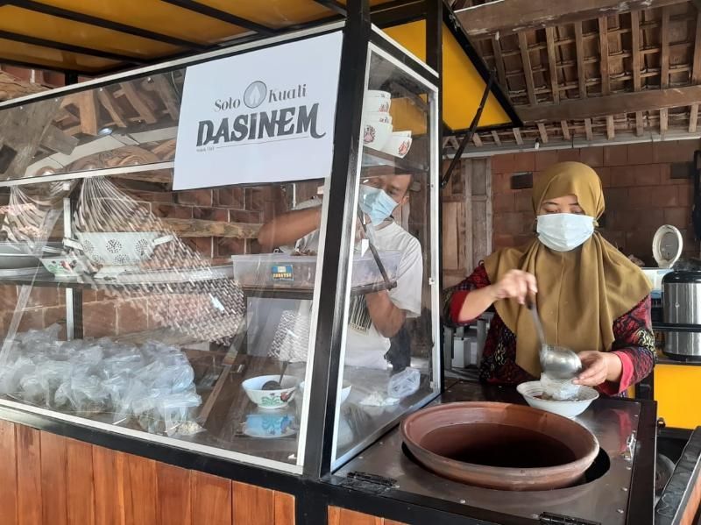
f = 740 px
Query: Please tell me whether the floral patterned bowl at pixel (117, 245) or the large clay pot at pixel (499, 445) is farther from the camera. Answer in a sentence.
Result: Comparing how far the floral patterned bowl at pixel (117, 245) and the large clay pot at pixel (499, 445) are from the camera, the farther is the floral patterned bowl.
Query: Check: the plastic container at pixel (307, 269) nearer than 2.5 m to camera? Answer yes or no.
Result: yes
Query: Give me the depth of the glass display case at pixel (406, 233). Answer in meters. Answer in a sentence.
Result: The glass display case at pixel (406, 233) is at a depth of 1.630 m.
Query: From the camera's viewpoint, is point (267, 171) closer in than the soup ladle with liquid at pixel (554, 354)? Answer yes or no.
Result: yes
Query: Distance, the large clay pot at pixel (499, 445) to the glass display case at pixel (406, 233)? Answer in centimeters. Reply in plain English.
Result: Straight-line distance, the large clay pot at pixel (499, 445) to the glass display case at pixel (406, 233): 48.8 cm.
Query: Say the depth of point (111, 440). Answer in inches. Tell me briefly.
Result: Point (111, 440) sits 58.2 in from the camera.
